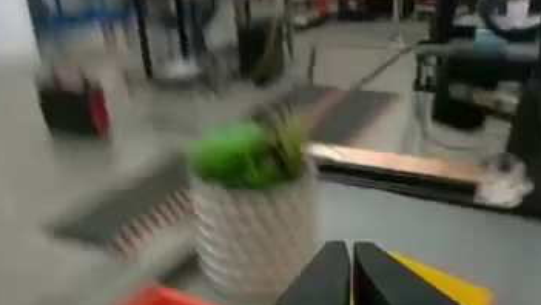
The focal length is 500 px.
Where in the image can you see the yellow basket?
(443, 288)

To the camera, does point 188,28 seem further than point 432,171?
Yes

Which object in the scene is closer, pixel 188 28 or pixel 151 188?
pixel 151 188

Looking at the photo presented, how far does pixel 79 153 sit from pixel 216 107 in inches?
45.71

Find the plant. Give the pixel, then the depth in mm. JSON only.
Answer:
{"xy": [256, 208], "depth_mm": 483}

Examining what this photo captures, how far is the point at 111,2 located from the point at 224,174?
4676 millimetres

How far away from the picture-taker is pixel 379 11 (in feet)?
16.824

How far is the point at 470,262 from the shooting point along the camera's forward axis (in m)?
0.552

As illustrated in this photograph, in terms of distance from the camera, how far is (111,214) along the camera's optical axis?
2557 mm

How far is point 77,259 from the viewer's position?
2.184 metres

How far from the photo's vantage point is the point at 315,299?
0.242ft

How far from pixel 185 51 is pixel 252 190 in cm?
456.4

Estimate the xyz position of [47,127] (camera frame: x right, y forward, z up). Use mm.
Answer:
(-1618, 3752, 181)

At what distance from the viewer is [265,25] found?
15.091ft

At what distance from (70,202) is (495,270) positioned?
2542 mm

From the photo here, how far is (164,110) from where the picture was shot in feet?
13.504

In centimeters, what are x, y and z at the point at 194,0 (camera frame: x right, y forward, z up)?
(-68.5, 472.3, 139.6)

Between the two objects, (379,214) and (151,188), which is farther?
(151,188)

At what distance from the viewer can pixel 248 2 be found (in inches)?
191.29
